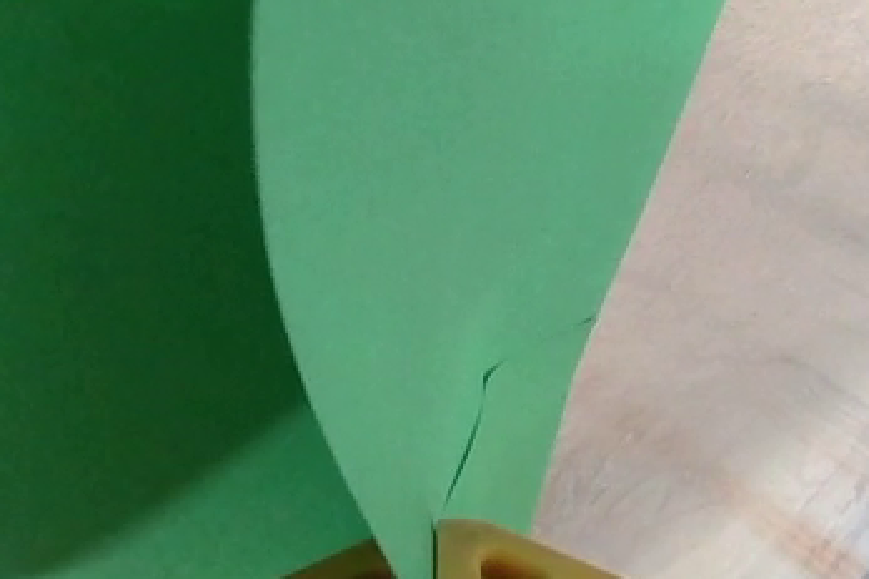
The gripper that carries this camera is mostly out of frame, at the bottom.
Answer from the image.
fingertips to the paper near x=507, y=43, forward component along the tool axis only? Roughly is fine. Don't use digits.
Two centimetres.
In the tool frame, what's the up-or-down component of the offset to the paper near x=507, y=43 from the tool axis? Roughly is fine. Don't use digits.
Four centimetres up.
